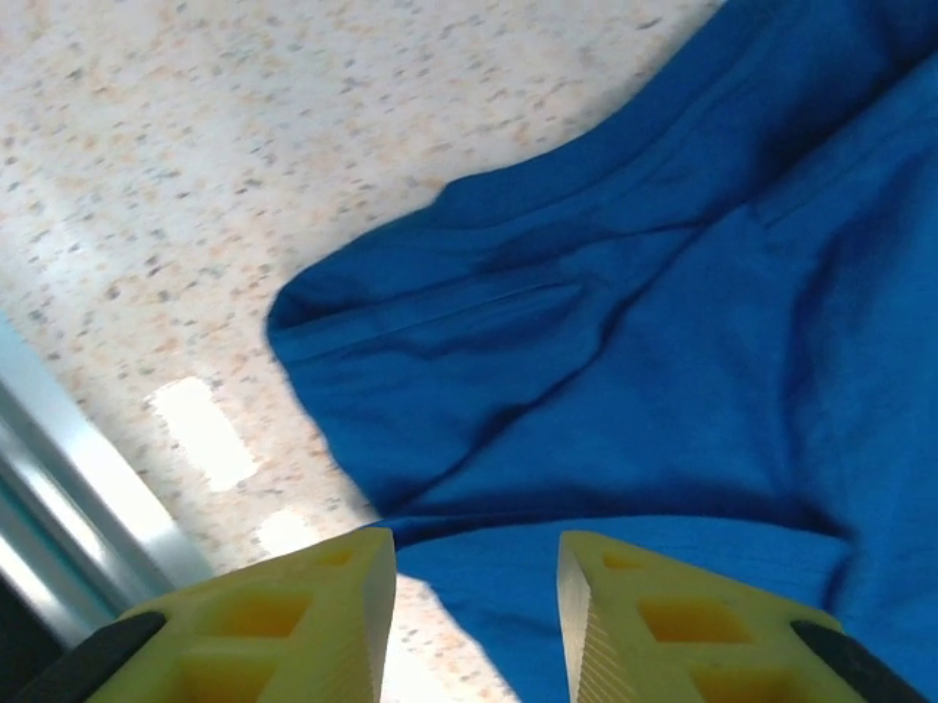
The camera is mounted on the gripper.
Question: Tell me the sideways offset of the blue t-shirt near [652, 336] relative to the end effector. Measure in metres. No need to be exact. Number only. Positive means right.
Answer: 0.06

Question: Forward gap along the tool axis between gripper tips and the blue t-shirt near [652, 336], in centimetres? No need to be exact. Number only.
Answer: 11

